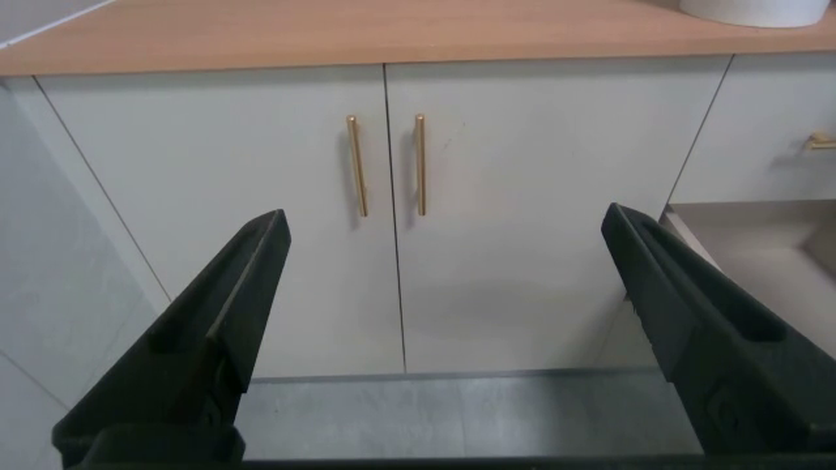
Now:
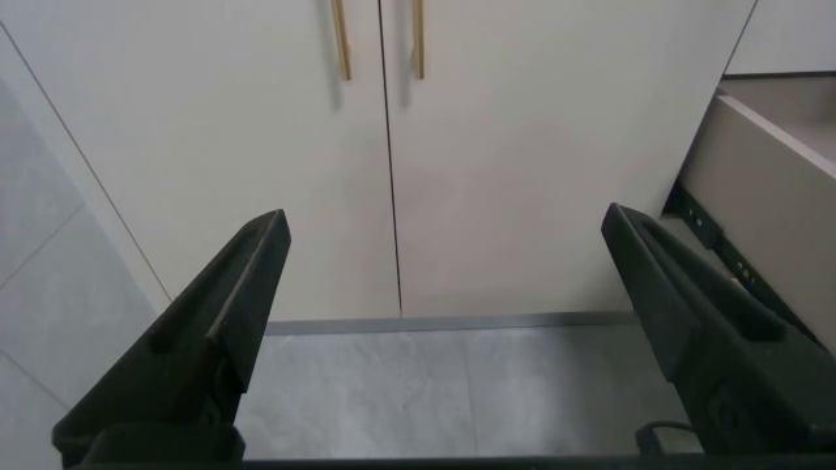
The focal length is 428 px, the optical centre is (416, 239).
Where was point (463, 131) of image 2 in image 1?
[457, 243]
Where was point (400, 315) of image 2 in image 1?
[402, 371]
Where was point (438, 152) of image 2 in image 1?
[437, 257]
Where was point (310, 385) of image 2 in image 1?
[326, 431]
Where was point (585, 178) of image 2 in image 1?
[560, 273]
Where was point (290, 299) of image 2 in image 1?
[310, 361]
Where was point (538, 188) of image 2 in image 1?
[521, 281]
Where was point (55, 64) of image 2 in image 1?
[130, 203]
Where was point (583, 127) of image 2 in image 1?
[556, 239]
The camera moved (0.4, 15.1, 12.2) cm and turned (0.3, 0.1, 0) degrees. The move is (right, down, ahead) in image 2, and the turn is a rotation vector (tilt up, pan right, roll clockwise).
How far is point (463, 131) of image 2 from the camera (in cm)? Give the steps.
In image 1: (457, 243)
Lens distortion: small
Without the rotation = (457, 243) rotated by (-0.3, -0.1, 0) degrees = (456, 245)
Shift in y = 245 - 131 = 114 px
Pixels from centre = 245 - 239 = 6 px
Depth = (focal length * move down - pixels from centre * move ahead) / shift = (428 * 15.1 - 6 * 12.2) / 114 = (6462.8 - 73.2) / 114 = 6389.6 / 114 = 56.0 cm
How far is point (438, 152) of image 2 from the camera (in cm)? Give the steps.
In image 1: (437, 257)
Lens distortion: small
Without the rotation = (437, 257) rotated by (-0.3, -0.1, 0) degrees = (436, 259)
Shift in y = 259 - 152 = 107 px
Pixels from centre = 259 - 239 = 20 px
Depth = (focal length * move down - pixels from centre * move ahead) / shift = (428 * 15.1 - 20 * 12.2) / 107 = (6462.8 - 244) / 107 = 6218.8 / 107 = 58.1 cm
